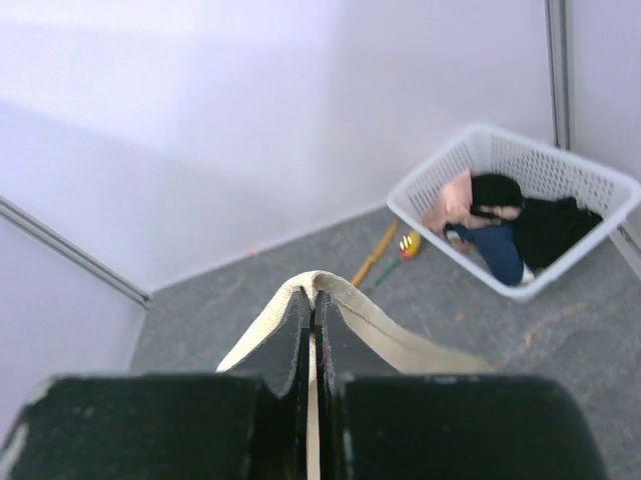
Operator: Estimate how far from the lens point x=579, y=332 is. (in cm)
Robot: Approximately 58.2 cm.
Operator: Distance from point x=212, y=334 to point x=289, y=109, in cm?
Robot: Approximately 55.5 cm.
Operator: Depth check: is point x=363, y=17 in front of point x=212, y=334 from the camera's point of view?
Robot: Yes.
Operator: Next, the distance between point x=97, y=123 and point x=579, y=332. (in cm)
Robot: Approximately 94.5 cm.
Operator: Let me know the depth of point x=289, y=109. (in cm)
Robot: Approximately 77.6 cm.
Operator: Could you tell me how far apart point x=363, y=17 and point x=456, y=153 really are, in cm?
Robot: Approximately 32.6 cm.
